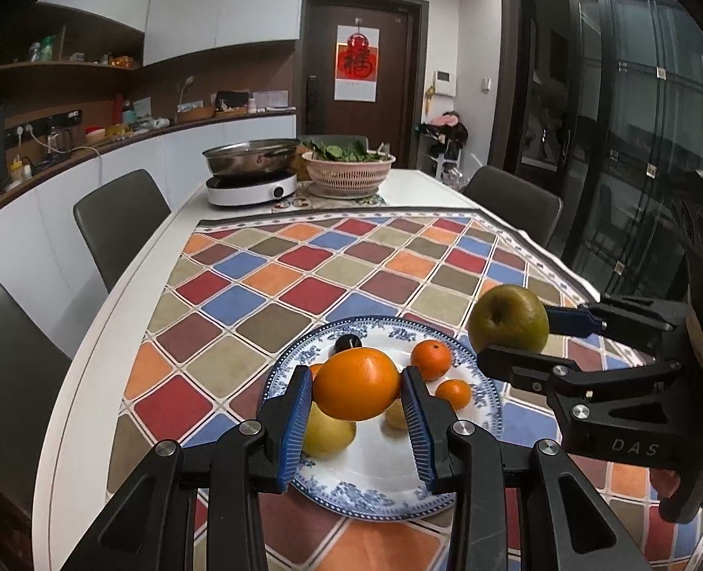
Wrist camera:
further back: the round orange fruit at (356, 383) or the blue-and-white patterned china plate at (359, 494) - the blue-and-white patterned china plate
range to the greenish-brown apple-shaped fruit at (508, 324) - 13.3 cm
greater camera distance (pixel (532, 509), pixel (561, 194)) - pixel (561, 194)
